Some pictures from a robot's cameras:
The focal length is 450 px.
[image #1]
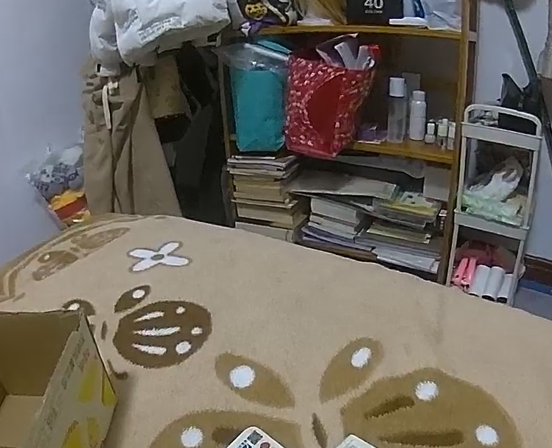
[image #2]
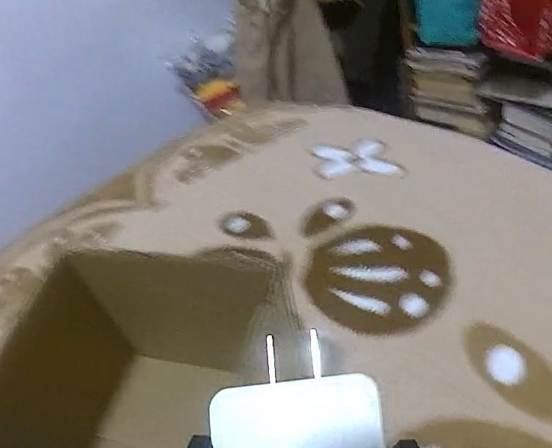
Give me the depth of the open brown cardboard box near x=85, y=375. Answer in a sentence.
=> I'd say 26.6 cm.
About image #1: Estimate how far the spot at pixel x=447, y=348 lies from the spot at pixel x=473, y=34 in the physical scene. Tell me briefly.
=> About 90.4 cm, straight-line.
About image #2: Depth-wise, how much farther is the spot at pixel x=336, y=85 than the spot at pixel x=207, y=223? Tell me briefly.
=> 78.8 cm behind.
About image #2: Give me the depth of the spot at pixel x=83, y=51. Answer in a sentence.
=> That's 115.5 cm.
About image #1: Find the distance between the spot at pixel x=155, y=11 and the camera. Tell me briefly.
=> Depth: 94.8 cm.
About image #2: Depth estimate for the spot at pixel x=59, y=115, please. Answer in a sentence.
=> The spot at pixel x=59, y=115 sits about 117.7 cm away.
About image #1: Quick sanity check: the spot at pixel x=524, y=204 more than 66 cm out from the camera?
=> yes
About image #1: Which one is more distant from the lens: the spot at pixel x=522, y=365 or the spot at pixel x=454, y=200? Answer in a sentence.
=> The spot at pixel x=454, y=200 is the farther one.
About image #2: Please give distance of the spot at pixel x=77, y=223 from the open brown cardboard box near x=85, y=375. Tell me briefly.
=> Approximately 31.7 cm.
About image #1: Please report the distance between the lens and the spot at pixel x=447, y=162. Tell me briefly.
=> Roughly 113.0 cm from the viewpoint.
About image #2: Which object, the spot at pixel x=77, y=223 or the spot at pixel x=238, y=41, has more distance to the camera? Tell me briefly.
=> Looks like the spot at pixel x=238, y=41.
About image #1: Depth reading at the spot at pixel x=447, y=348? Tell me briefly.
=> Somewhere near 43.9 cm.
